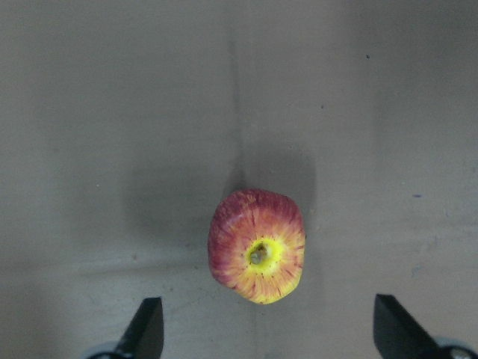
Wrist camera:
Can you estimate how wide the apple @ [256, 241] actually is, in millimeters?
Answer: It's about 57 millimeters across.
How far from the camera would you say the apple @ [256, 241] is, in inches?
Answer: The depth is 8.1 inches.
